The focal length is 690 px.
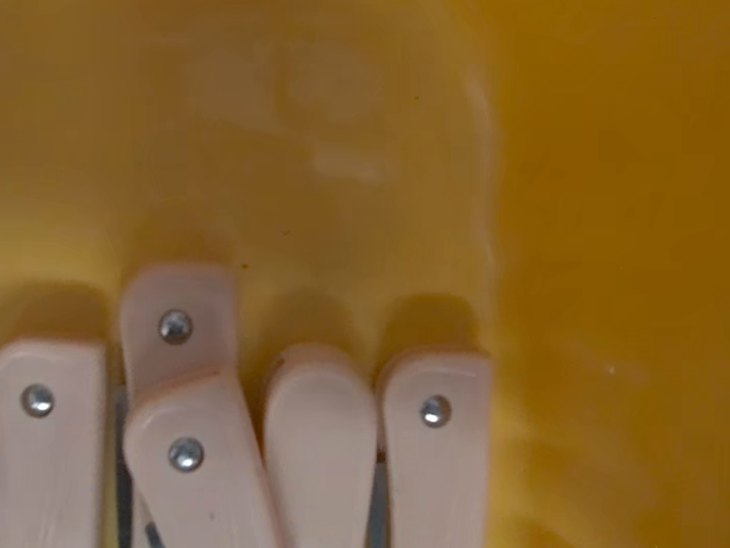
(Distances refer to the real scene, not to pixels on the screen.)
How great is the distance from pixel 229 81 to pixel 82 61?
0.081 feet

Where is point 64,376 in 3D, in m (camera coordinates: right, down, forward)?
(-0.052, 0.016, 0.110)

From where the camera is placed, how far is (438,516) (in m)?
0.132

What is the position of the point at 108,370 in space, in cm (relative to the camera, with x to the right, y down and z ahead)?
(-4.6, 1.6, 11.5)

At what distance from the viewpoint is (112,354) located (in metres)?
0.117

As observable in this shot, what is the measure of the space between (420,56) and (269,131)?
0.096 ft

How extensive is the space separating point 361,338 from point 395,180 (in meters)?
0.027

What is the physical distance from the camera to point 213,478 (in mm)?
116

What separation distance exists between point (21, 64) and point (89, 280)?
0.035 m

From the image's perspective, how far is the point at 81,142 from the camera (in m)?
0.114

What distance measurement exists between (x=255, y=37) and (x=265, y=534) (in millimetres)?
81

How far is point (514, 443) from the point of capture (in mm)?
136

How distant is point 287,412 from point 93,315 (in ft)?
0.125

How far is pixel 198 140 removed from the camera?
0.391 ft

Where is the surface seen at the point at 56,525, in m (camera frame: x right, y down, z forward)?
(-0.054, 0.041, 0.110)

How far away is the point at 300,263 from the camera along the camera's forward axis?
0.411 feet

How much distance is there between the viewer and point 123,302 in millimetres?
116

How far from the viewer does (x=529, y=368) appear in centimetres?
13.2
